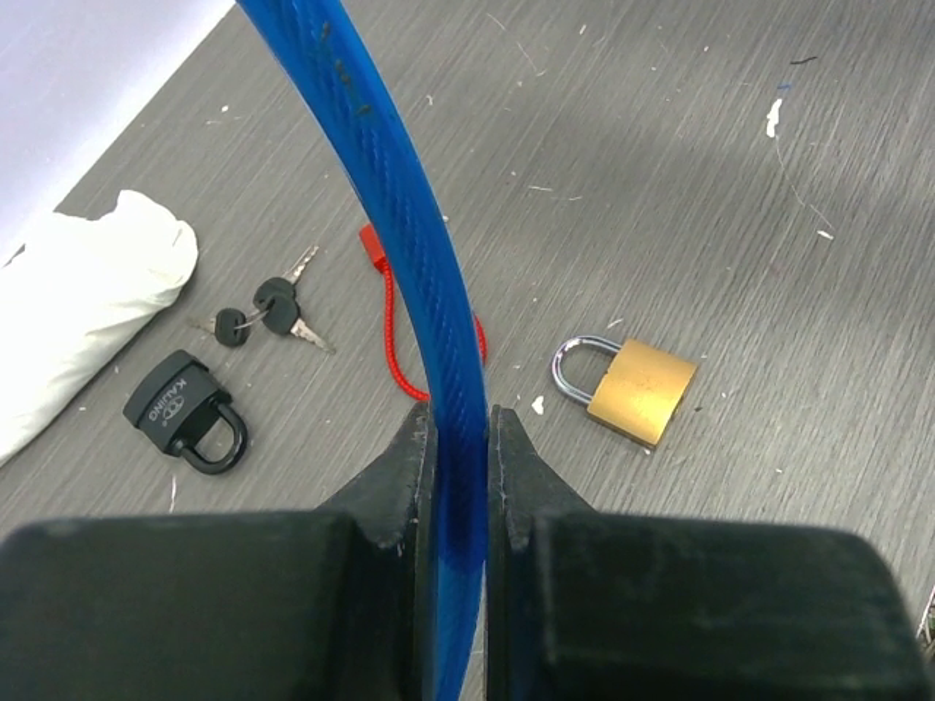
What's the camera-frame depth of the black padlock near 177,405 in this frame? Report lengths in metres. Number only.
0.362

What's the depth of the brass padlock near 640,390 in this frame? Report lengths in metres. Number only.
0.290

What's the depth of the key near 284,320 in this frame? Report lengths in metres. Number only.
0.385

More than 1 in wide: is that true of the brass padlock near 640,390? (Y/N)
Y

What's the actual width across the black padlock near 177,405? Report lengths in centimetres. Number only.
5.3

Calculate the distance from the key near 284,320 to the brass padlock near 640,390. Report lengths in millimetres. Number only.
235

